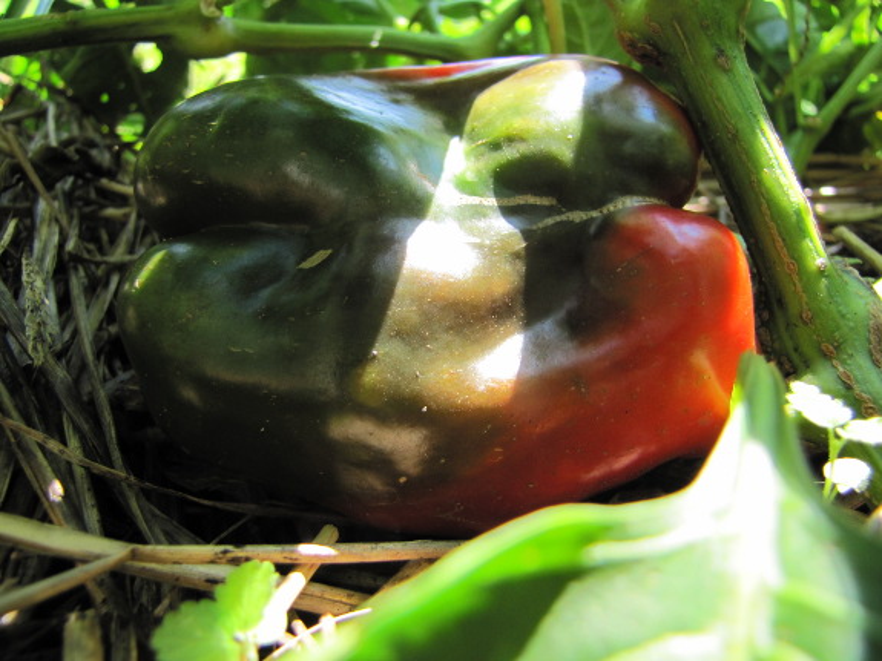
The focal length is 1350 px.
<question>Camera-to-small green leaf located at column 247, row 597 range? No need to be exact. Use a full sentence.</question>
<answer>The small green leaf located at column 247, row 597 sits 18 centimeters from the camera.</answer>
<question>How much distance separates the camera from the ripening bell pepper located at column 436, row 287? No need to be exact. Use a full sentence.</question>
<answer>The camera is separated from the ripening bell pepper located at column 436, row 287 by 22 centimeters.</answer>
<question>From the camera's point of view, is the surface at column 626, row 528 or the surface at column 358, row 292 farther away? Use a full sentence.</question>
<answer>Measured from the camera, the farther of the surface at column 358, row 292 and the surface at column 626, row 528 is the surface at column 358, row 292.</answer>
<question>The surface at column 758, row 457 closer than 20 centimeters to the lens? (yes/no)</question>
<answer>yes</answer>
